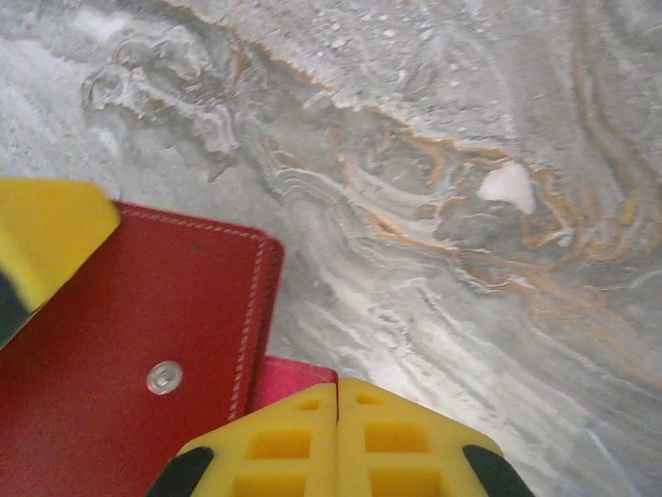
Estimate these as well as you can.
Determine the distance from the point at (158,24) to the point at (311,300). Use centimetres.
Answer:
16.3 centimetres.
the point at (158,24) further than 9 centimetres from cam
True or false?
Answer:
True.
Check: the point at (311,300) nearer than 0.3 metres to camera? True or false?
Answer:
True.
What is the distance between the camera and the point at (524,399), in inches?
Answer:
6.2 inches.
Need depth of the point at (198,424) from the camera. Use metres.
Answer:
0.122 metres.
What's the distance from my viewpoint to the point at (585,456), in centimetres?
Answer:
15.0 centimetres.
